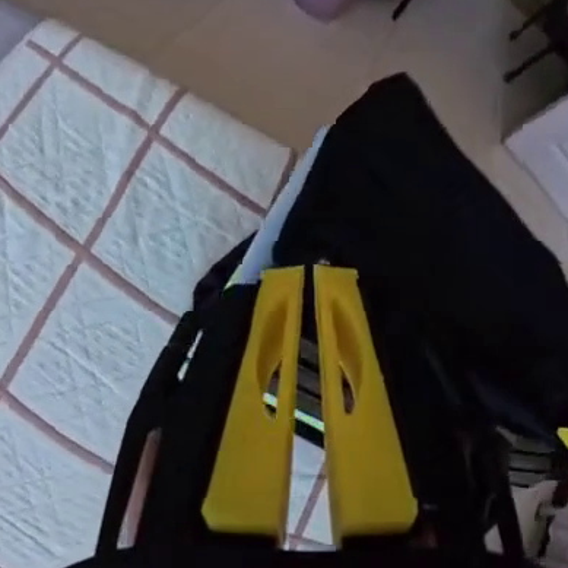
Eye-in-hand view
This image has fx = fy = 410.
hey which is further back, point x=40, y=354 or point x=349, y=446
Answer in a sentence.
Of point x=40, y=354 and point x=349, y=446, the one with the larger depth is point x=40, y=354.

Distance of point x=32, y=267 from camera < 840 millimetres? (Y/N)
Y.

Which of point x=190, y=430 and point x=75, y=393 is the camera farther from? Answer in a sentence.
Between point x=190, y=430 and point x=75, y=393, the object deeper in the scene is point x=75, y=393.

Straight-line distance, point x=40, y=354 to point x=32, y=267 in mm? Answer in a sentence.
The 3D distance between point x=40, y=354 and point x=32, y=267 comes to 86 millimetres.

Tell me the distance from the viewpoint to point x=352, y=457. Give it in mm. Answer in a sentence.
The distance from the camera to point x=352, y=457 comes out to 70 millimetres.

